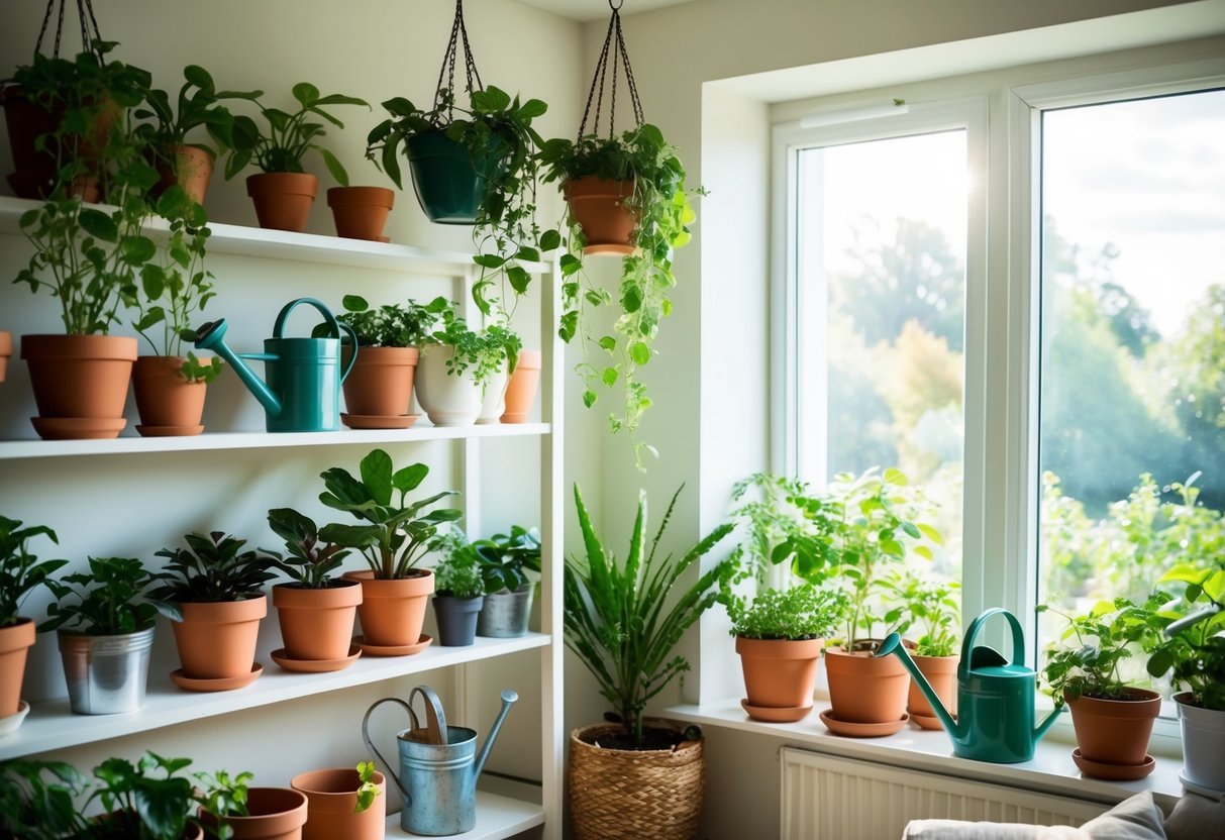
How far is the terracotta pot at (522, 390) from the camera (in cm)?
269.7
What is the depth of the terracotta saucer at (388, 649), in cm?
248.4
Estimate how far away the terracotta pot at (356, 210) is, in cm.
246.5
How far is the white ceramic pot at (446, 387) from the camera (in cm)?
248.8
